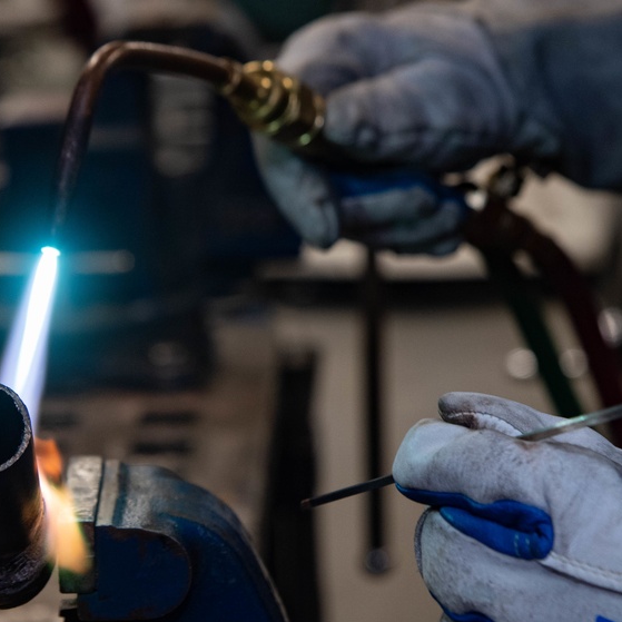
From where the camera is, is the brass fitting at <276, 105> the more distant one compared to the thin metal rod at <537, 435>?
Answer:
yes
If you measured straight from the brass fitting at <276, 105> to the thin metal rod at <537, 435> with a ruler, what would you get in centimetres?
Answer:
Measured point to point, the brass fitting at <276, 105> and the thin metal rod at <537, 435> are 22.7 centimetres apart.
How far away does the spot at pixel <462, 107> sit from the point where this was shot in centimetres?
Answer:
The spot at pixel <462, 107> sits 79.9 centimetres from the camera.
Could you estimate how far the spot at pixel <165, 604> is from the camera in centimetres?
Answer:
From the viewpoint of this photo, the spot at pixel <165, 604> is 55.2 centimetres away.
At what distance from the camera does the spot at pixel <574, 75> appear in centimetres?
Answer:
The z-distance from the camera to the spot at pixel <574, 75> is 82.1 centimetres.
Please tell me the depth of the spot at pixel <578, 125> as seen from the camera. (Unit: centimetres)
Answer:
From where the picture was taken, the spot at pixel <578, 125> is about 83.1 centimetres away.
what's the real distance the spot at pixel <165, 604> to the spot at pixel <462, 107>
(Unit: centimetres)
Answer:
From the spot at pixel <165, 604> to the spot at pixel <462, 107> it is 35.8 centimetres.
